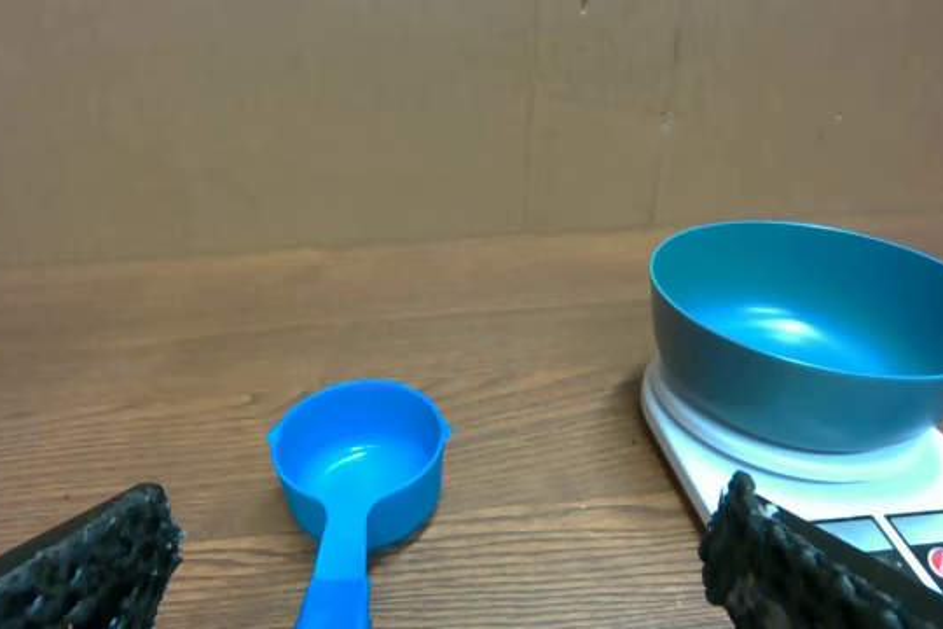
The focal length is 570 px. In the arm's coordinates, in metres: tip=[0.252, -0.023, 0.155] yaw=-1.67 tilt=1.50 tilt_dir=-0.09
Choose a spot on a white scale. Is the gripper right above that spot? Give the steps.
White scale: at (907, 498)
Where the gripper would land: below the image
Offset right in the image ≈ 0.225 m
Offset up in the image ≈ 0.133 m
Image right, in the arm's axes = (cos(yaw), sin(yaw)) = (cos(-1.67), sin(-1.67)) = (-0.099, -0.995)
Image up, in the arm's axes = (-sin(yaw), cos(yaw)) = (0.995, -0.099)
Move = offset right × image right + offset up × image up = 0.225 × (-0.099, -0.995) + 0.133 × (0.995, -0.099) = (0.110, -0.237) m
Goal = tip + move = (0.252, -0.023) + (0.110, -0.237) = (0.362, -0.260) m
Length of the move = √(0.110² + (-0.237)²) = 0.261 m
Lined up (within 0.02 m)? 0.261 ≥ 0.02, so no
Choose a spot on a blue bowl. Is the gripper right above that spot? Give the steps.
Blue bowl: at (832, 339)
Where the gripper would land: below the image
Offset right in the image ≈ 0.239 m
Offset up in the image ≈ 0.237 m
Image right, in the arm's axes = (cos(yaw), sin(yaw)) = (cos(-1.67), sin(-1.67)) = (-0.099, -0.995)
Image up, in the arm's axes = (-sin(yaw), cos(yaw)) = (0.995, -0.099)
Move = offset right × image right + offset up × image up = 0.239 × (-0.099, -0.995) + 0.237 × (0.995, -0.099) = (0.212, -0.261) m
Goal = tip + move = (0.252, -0.023) + (0.212, -0.261) = (0.464, -0.284) m
Length of the move = √(0.212² + (-0.261)²) = 0.336 m
Lined up (within 0.02 m)? 0.336 ≥ 0.02, so no
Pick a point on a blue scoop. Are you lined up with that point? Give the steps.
Blue scoop: at (358, 437)
Where the gripper would land: below the image
Offset right in the image ≈ -0.056 m
Offset up in the image ≈ 0.185 m
Image right, in the arm's axes = (cos(yaw), sin(yaw)) = (cos(-1.67), sin(-1.67)) = (-0.099, -0.995)
Image up, in the arm's axes = (-sin(yaw), cos(yaw)) = (0.995, -0.099)
Move = offset right × image right + offset up × image up = -0.056 × (-0.099, -0.995) + 0.185 × (0.995, -0.099) = (0.190, 0.037) m
Goal = tip + move = (0.252, -0.023) + (0.190, 0.037) = (0.442, 0.014) m
Length of the move = √(0.190² + 0.037²) = 0.194 m
Lined up (within 0.02 m)? 0.194 ≥ 0.02, so no
